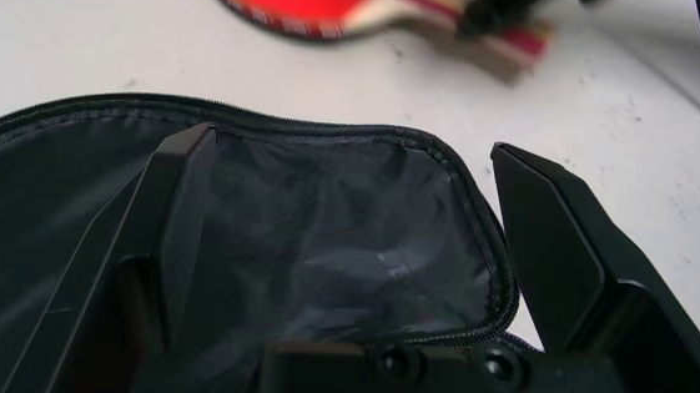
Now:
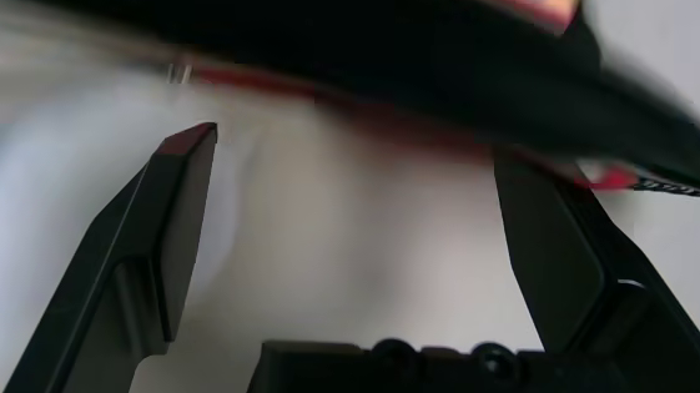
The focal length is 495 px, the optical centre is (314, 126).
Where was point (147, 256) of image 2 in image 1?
on the gripper
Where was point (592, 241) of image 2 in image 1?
on the gripper
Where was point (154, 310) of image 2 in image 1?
on the gripper
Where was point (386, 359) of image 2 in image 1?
on the gripper
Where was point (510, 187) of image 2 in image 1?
on the gripper
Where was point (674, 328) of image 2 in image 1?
on the gripper
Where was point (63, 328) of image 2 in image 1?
on the gripper
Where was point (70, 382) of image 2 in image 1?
on the gripper
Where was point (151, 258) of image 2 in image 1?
on the gripper
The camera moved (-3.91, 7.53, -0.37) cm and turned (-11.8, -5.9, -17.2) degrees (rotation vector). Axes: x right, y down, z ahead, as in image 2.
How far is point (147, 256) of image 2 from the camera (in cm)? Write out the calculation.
Same point in image 1: it moves with the camera, so can't triangulate
Estimated depth ≈ 7.8 cm
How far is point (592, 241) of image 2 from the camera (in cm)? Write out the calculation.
Same point in image 1: it moves with the camera, so can't triangulate
Estimated depth ≈ 8.4 cm
